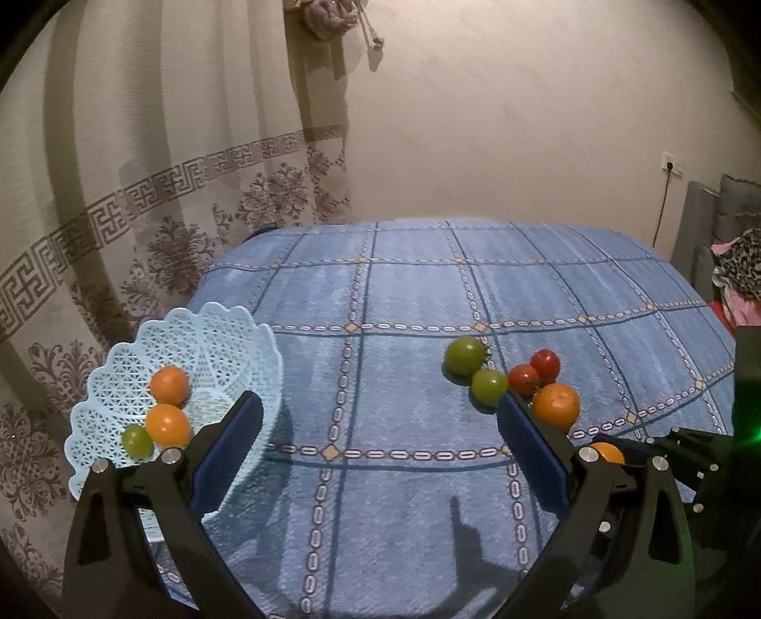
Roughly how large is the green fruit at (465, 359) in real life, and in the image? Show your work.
True span ≈ 3.2 cm
Edge pixels: (465, 336), (465, 376)
Span in the image = 376 - 336 = 40 px
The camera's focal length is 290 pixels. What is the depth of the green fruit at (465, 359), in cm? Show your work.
Distance from the camera = focal length * true span / span in the image = 290 * 3.2 / 40 = 23.2 cm
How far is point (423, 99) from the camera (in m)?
0.839
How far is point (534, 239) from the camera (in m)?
0.431
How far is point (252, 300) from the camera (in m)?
0.332
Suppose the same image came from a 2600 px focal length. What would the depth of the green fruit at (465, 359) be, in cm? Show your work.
Distance from the camera = focal length * true span / span in the image = 2600 * 3.2 / 40 = 208.0 cm
